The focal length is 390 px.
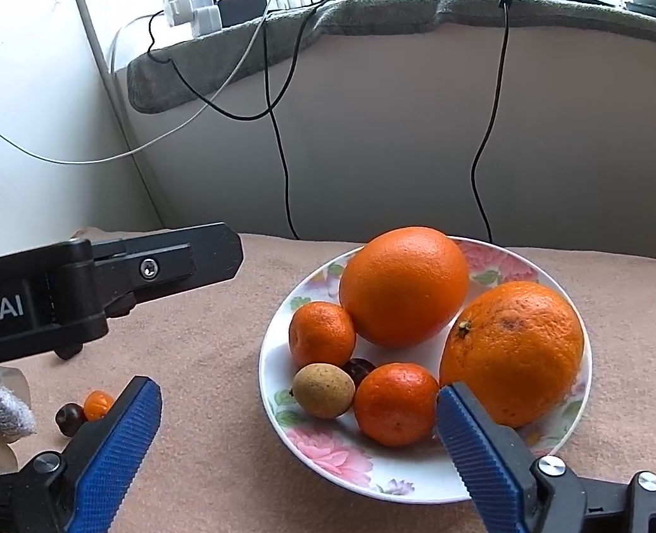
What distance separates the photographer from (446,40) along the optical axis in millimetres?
322

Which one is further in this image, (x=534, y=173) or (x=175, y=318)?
(x=534, y=173)

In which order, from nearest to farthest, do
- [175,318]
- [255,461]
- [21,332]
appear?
[21,332] → [255,461] → [175,318]

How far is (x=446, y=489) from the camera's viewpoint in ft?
0.440

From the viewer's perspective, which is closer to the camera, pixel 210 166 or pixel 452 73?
pixel 452 73

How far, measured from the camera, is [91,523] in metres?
0.055

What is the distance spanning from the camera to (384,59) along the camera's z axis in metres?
0.352

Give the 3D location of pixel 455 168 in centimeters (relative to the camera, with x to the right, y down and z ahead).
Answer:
(13.8, -10.6, 39.5)

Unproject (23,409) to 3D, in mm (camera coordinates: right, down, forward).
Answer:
(-101, 48, 94)

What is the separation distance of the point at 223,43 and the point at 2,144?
0.300 meters

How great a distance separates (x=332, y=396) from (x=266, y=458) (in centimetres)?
5.8

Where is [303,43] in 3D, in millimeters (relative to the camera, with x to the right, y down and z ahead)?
(-21, -232, 359)

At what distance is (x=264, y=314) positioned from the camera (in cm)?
27.8

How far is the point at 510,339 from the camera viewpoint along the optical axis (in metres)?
0.141

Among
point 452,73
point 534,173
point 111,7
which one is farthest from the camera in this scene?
point 111,7

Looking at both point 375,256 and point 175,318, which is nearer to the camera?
point 375,256

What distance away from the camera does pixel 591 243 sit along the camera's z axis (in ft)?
1.272

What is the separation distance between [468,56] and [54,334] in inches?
15.43

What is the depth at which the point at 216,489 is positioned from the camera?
0.175 metres

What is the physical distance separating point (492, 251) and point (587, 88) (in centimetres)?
23.4

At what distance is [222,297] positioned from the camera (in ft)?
0.986

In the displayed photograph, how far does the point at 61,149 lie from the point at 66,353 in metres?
0.315

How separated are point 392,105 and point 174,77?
0.279 m
